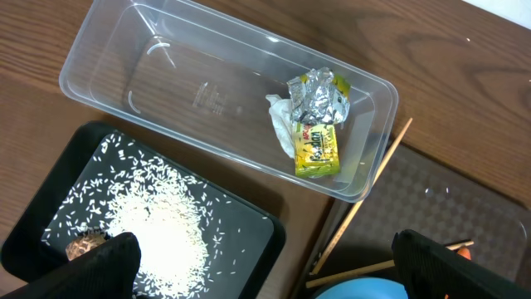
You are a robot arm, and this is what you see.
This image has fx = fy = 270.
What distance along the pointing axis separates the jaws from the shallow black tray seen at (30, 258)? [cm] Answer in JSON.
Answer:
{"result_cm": 15.3}
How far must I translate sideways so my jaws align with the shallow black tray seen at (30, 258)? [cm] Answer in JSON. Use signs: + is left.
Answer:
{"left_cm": 27.7}
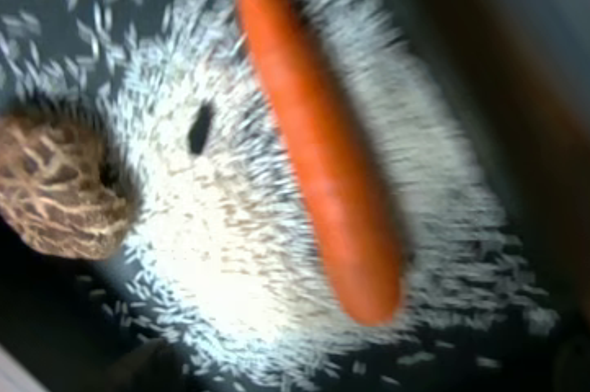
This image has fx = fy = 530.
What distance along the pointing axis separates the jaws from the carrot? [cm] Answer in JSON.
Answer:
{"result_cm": 10.7}
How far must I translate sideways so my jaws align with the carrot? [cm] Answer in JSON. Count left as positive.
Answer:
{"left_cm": 1.2}
